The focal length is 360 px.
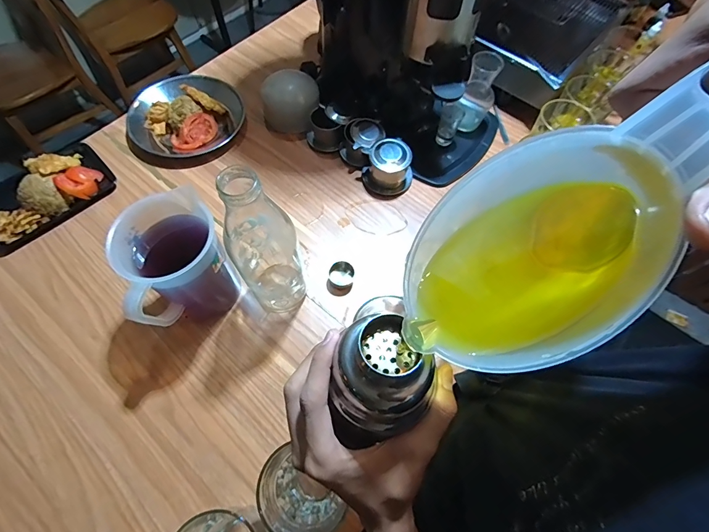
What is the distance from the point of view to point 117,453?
1.541 feet

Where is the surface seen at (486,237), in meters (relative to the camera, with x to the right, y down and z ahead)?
(0.125, -0.027, 0.338)

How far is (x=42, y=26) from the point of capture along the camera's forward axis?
1.648 m

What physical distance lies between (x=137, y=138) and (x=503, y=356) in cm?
76.2

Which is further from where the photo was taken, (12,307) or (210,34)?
(210,34)

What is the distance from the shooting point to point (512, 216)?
12.85 inches

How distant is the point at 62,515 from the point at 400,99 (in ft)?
2.631

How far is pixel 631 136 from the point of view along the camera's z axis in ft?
0.481

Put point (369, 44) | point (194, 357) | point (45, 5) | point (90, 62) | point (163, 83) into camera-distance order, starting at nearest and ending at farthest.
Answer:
point (194, 357), point (369, 44), point (163, 83), point (45, 5), point (90, 62)

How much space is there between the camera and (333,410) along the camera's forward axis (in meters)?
0.247

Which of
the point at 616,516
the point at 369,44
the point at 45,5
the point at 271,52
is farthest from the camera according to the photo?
the point at 45,5

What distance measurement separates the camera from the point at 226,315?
0.552 m

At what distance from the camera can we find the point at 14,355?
52.1 cm

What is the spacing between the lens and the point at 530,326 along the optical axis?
0.298m

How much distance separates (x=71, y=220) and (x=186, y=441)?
1.406 feet

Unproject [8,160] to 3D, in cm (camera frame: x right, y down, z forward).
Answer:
(-193.2, -59.0, 202.1)

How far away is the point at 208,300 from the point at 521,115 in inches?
27.79

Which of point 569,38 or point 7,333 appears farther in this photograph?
point 569,38

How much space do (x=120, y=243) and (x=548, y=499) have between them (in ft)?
1.581

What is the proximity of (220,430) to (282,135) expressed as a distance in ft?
1.740

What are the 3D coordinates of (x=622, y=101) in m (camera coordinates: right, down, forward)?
(0.122, -0.075, 0.162)

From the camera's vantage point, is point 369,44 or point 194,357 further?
point 369,44

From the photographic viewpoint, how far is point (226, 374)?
20.22 inches
